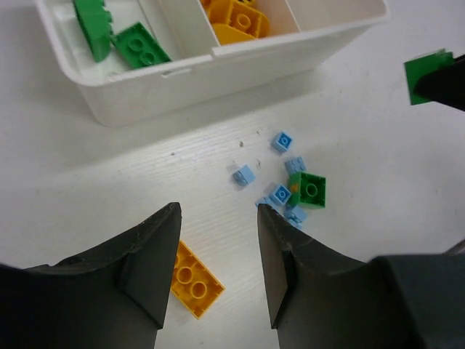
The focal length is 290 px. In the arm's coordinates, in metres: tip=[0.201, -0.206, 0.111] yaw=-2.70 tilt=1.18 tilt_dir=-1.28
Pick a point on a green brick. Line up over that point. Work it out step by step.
Green brick: at (417, 68)
Going straight down, the gripper lands at: (184, 228)
Error right in the image: about 0.137 m
Error up in the image: about 0.105 m
Image right, in the arm's axes = (cos(yaw), sin(yaw)) = (cos(-2.70), sin(-2.70)) = (-0.904, -0.427)
Image up, in the arm's axes = (-sin(yaw), cos(yaw)) = (0.427, -0.904)
Move = error right * image right + error up * image up = 0.137 * (-0.904, -0.427) + 0.105 * (0.427, -0.904) = (-0.079, -0.153) m
New position = tip + move = (0.201, -0.206) + (-0.079, -0.153) = (0.122, -0.359) m
Distance to move = sqrt((-0.079)^2 + (-0.153)^2) = 0.172 m
Lined up before moving (within 0.02 m)? 0.172 >= 0.02, so no
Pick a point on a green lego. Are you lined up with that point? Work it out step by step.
Green lego: at (134, 43)
Going straight down, the gripper lands at: (184, 228)
Error right in the image: about -0.056 m
Error up in the image: about 0.162 m
Image right, in the arm's axes = (cos(yaw), sin(yaw)) = (cos(-2.70), sin(-2.70)) = (-0.904, -0.427)
Image up, in the arm's axes = (-sin(yaw), cos(yaw)) = (0.427, -0.904)
Move = error right * image right + error up * image up = -0.056 * (-0.904, -0.427) + 0.162 * (0.427, -0.904) = (0.120, -0.123) m
New position = tip + move = (0.201, -0.206) + (0.120, -0.123) = (0.321, -0.329) m
Distance to move = sqrt(0.120^2 + (-0.123)^2) = 0.172 m
Lined up (within 0.02 m)? 0.172 >= 0.02, so no
